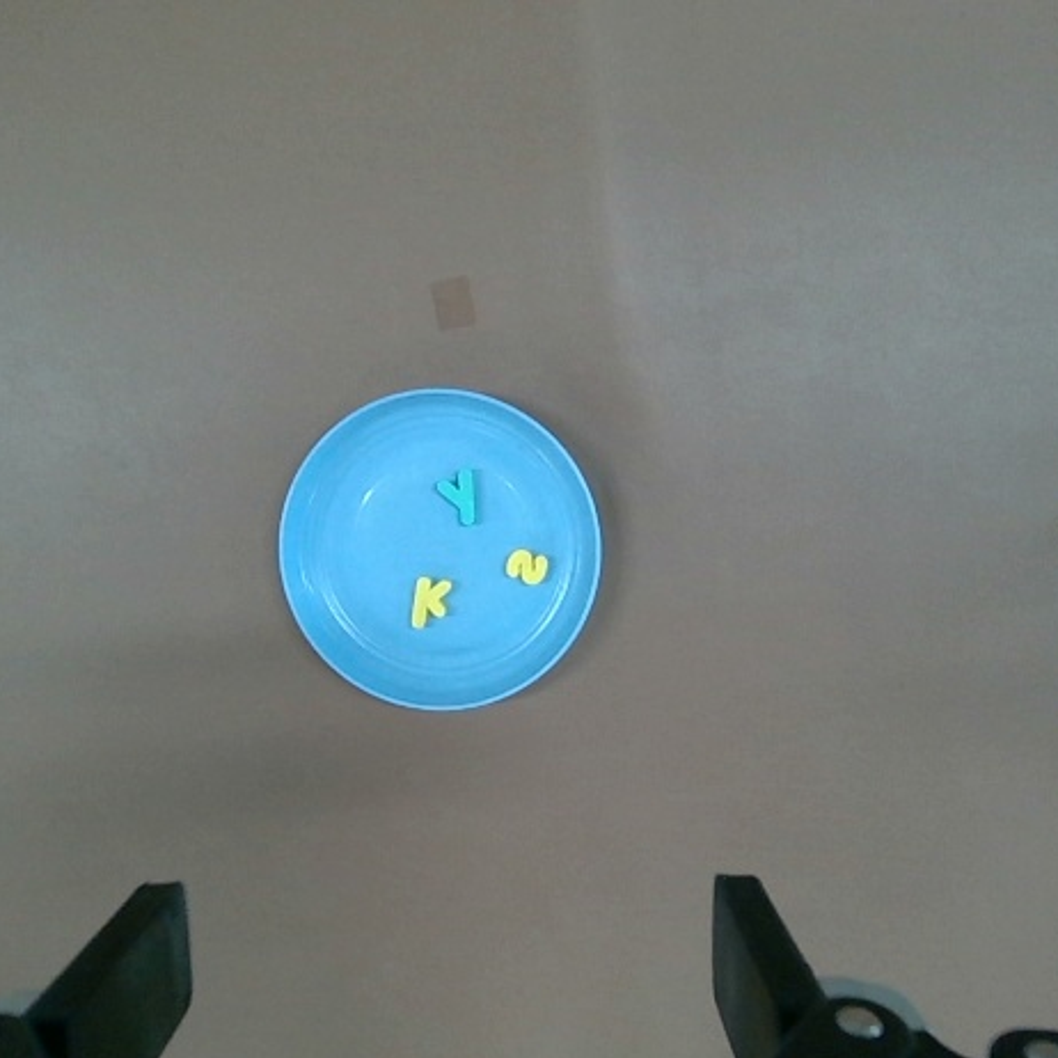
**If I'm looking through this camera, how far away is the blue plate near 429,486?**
55.7 centimeters.

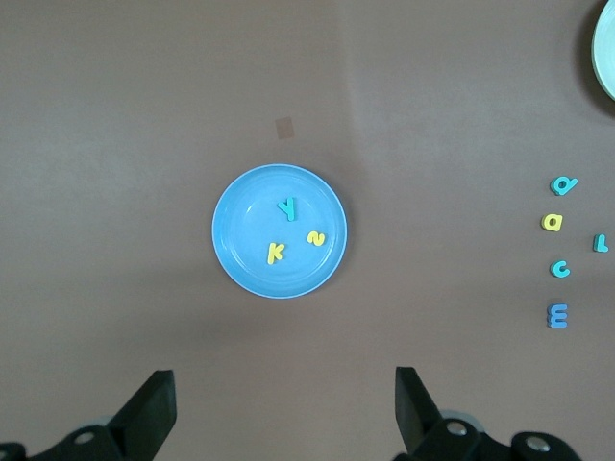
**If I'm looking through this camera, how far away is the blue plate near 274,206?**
55.8 centimeters.

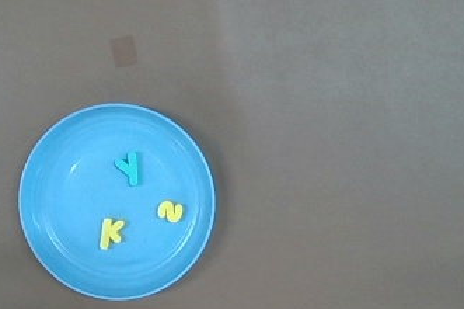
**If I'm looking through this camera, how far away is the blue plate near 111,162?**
56.0 centimeters.

